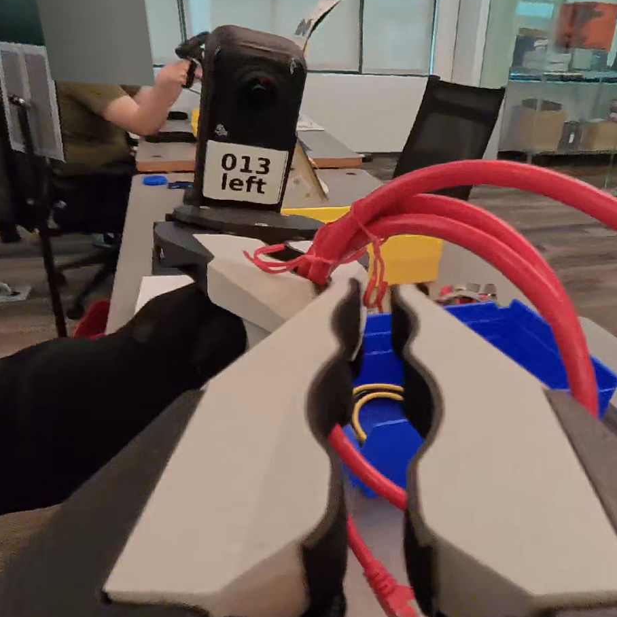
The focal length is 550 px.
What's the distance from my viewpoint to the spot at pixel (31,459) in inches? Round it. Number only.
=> 14
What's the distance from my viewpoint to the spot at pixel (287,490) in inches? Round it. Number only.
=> 3
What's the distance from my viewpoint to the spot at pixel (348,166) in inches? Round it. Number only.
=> 78
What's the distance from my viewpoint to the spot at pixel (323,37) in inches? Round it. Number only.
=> 200
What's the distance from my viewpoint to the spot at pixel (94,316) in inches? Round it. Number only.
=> 76
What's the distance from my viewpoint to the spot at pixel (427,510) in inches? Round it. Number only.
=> 3
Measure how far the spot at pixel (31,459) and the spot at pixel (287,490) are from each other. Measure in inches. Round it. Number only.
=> 13
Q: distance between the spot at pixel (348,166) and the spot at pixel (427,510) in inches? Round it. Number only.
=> 78
